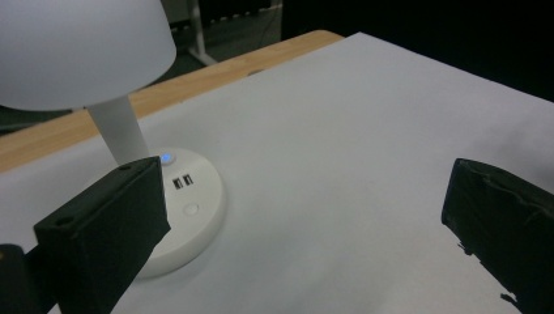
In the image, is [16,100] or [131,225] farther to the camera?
[16,100]

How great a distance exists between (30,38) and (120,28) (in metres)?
0.031

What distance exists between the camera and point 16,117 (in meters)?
1.183

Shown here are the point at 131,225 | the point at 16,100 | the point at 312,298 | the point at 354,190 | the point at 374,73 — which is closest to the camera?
the point at 131,225

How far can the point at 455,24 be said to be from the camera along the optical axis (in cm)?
67.8

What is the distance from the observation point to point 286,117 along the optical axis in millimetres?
358

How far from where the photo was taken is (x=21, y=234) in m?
0.231

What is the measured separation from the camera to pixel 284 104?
0.378 meters

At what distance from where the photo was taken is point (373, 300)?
0.673 feet

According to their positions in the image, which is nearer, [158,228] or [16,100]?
[158,228]

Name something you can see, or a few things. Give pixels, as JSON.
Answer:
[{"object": "blue light", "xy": [165, 157]}]

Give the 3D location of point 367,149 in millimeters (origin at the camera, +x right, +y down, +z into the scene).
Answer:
(102, -8, 320)

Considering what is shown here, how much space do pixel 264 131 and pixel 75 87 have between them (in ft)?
0.747

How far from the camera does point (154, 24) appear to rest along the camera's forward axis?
5.32 inches

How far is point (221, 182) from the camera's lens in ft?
0.795

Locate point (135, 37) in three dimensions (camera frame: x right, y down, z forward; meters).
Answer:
(-0.063, -0.054, 0.126)

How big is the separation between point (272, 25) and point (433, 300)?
2042 millimetres

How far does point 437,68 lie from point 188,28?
5.450 ft
